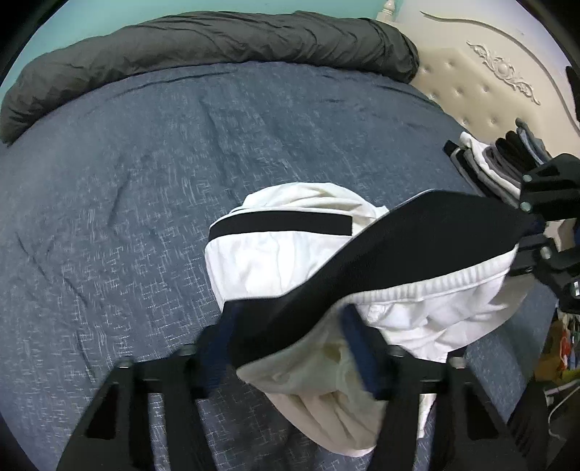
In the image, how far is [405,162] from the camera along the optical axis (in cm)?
38.5

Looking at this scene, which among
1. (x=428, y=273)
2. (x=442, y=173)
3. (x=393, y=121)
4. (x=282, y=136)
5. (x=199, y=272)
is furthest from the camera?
(x=393, y=121)

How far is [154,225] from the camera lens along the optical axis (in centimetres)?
21.0

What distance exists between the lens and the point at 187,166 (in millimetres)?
261

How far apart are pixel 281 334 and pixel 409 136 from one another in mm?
575

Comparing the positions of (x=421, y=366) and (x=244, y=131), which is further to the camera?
(x=244, y=131)

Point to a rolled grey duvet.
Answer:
(218, 44)

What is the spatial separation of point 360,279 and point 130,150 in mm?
360

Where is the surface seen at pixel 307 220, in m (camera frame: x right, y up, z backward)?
(0.016, 0.025, -0.189)

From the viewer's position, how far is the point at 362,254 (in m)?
0.10

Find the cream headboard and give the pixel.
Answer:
(489,83)

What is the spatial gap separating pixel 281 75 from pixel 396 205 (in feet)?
1.64

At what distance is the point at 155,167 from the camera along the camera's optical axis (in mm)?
248

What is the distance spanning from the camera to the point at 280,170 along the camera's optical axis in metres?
0.29

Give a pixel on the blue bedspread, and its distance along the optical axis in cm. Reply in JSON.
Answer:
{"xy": [127, 217], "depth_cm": 20.5}

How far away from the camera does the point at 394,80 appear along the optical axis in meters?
0.68

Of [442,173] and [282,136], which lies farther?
[442,173]

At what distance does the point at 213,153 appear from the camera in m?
0.28

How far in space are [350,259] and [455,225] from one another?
57mm

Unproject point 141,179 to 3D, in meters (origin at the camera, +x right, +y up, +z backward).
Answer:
(-0.192, 0.090, -0.233)
